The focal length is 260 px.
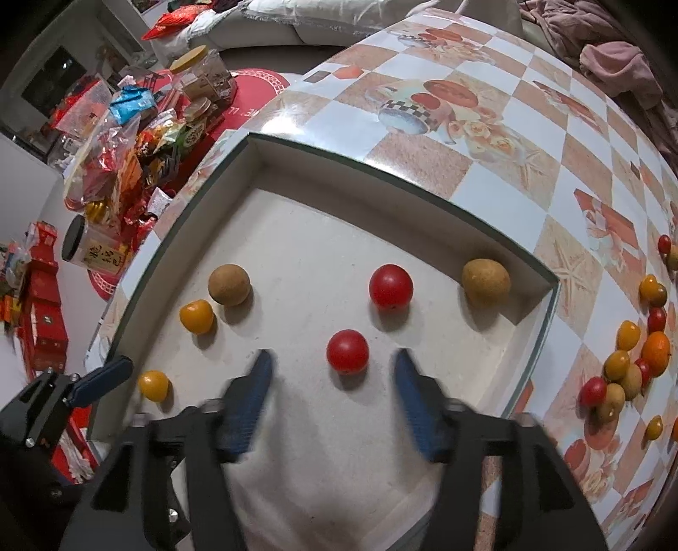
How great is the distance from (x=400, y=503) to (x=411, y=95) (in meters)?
0.299

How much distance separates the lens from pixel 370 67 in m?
0.193

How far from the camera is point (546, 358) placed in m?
0.114

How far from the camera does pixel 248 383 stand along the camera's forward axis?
90mm

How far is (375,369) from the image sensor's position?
130 millimetres

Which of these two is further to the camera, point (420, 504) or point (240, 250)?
point (240, 250)

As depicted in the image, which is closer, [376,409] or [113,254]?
[376,409]

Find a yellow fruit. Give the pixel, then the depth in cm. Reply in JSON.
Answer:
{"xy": [153, 384], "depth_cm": 13.0}

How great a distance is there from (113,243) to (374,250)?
57.0 cm

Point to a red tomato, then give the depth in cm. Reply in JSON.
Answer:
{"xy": [347, 351], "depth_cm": 11.4}

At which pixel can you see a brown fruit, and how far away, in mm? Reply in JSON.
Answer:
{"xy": [229, 285], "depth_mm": 134}

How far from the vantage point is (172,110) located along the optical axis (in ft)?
1.536

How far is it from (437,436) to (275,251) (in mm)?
133

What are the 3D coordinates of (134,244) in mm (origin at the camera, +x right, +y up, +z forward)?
(-386, 87, 395)

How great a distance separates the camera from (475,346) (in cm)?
12.4

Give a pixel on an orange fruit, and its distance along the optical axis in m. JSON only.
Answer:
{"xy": [196, 316], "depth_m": 0.137}

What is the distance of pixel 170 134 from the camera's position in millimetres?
390

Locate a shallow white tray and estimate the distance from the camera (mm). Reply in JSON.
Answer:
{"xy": [304, 233], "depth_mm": 157}

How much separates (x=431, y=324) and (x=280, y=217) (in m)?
0.113

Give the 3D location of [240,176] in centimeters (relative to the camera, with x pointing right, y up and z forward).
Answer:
(-6.6, 8.0, 16.5)

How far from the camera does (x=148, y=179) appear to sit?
0.417 metres

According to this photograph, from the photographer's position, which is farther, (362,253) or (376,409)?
(362,253)
